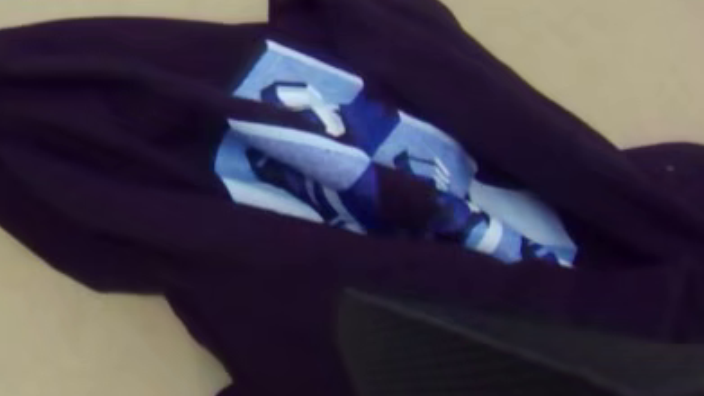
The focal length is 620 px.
Input: The spot at (683, 92) and the spot at (24, 305): which one is nearer to the camera? Answer in a sentence.
Output: I'd say the spot at (24, 305).
Input: Depth reading at the spot at (310, 270)? Tell me briefly.
Output: Around 251 millimeters.
Input: Using depth, how far is the spot at (683, 92) from the spot at (553, 22)? Tell me briefly.
Output: Roughly 108 millimeters.
